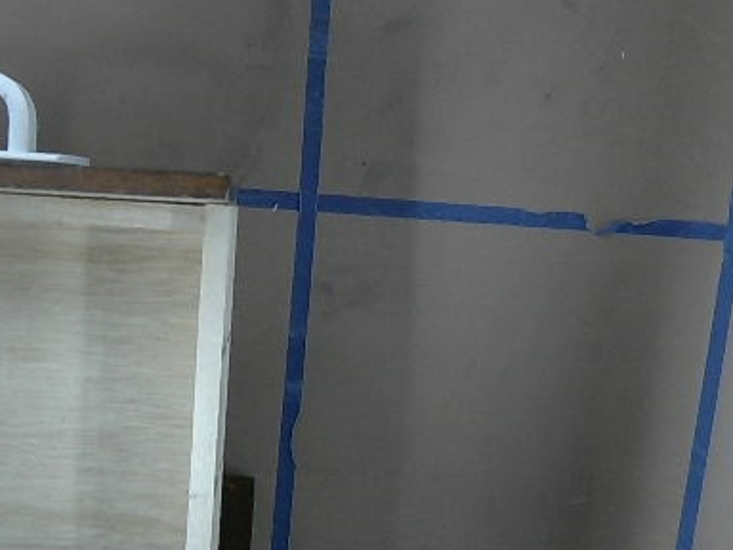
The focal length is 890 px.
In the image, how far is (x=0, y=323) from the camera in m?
0.35

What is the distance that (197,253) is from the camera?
36.1 cm

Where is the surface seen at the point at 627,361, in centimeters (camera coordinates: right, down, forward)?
(14.5, 4.8, 49.8)

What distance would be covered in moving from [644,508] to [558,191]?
0.19 meters

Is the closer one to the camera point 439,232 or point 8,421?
point 8,421

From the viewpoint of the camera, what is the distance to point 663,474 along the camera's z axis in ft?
1.68

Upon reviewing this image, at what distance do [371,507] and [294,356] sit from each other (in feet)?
0.32

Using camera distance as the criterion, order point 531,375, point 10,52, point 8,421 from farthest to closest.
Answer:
point 531,375 → point 10,52 → point 8,421

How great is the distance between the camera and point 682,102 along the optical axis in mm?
473

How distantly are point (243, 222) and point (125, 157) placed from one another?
69 millimetres

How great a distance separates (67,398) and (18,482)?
40 mm

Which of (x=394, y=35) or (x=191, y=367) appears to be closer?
(x=191, y=367)

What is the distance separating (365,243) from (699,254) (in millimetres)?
183

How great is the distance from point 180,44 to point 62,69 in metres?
0.06

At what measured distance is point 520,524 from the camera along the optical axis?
20.10 inches

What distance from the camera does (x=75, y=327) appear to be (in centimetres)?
35.8

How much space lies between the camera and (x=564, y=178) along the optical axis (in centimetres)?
47.6

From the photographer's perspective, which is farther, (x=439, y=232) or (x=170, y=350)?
(x=439, y=232)

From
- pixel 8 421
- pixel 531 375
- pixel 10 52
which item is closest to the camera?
pixel 8 421

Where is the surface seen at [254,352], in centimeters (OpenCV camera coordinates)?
(-6.1, 4.2, 47.9)

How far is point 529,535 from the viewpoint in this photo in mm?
512

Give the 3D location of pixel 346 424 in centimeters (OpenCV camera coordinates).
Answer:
(-1.1, 8.3, 49.1)

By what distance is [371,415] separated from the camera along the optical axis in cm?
49.1
